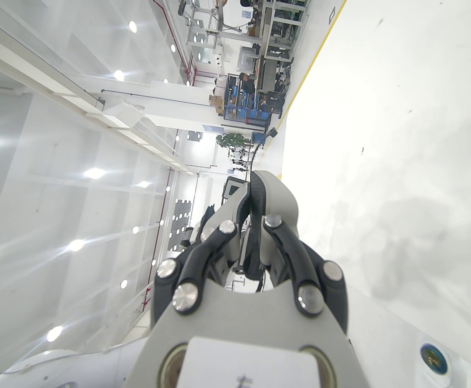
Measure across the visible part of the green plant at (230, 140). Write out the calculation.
Physical span: about 107.1 cm
Edges: (216, 140), (245, 140)
Apparent span = 245 - 216 = 29 px
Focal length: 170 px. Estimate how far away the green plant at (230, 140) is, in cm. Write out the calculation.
Distance from the camera = focal length * physical span / apparent span = 170 * 107.1 / 29 = 627.8 cm
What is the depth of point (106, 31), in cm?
436.4
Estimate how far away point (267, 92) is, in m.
3.868
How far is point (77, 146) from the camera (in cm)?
427.3
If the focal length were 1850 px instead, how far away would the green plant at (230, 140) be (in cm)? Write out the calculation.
Distance from the camera = focal length * physical span / apparent span = 1850 * 107.1 / 29 = 6832.2 cm
